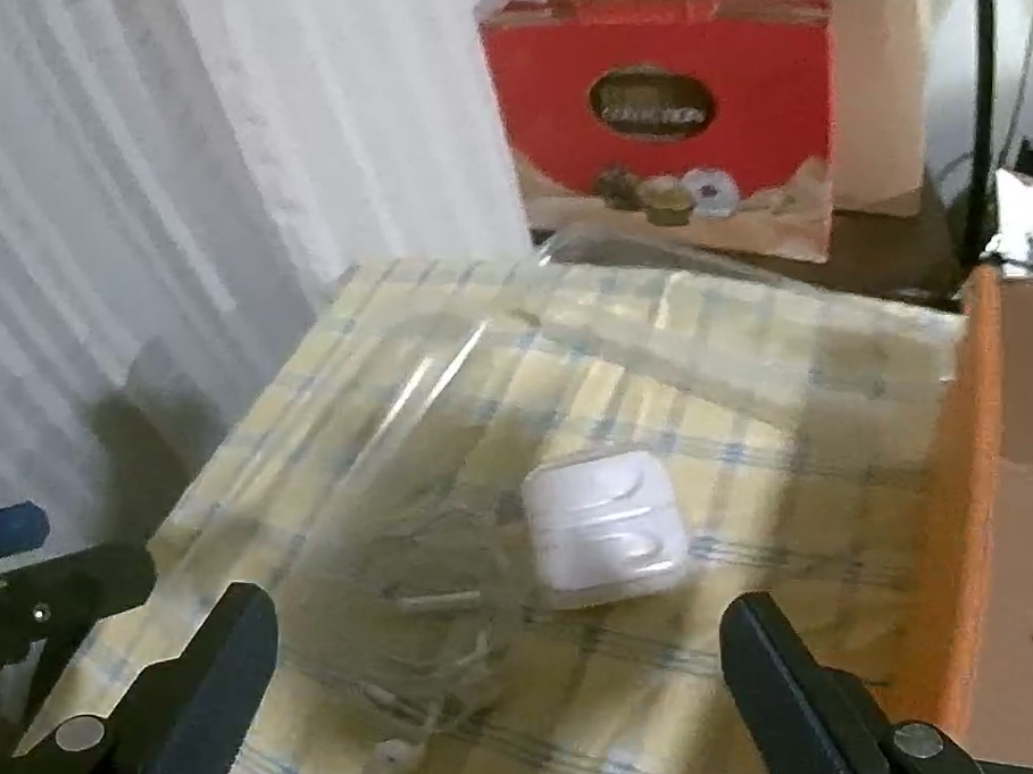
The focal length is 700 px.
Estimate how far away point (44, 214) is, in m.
0.379
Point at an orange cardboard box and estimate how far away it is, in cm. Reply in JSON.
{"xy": [966, 493], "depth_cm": 15.3}
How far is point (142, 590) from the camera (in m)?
0.169
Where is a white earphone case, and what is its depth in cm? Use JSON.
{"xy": [605, 527], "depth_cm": 25.7}
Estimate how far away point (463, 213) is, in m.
0.556
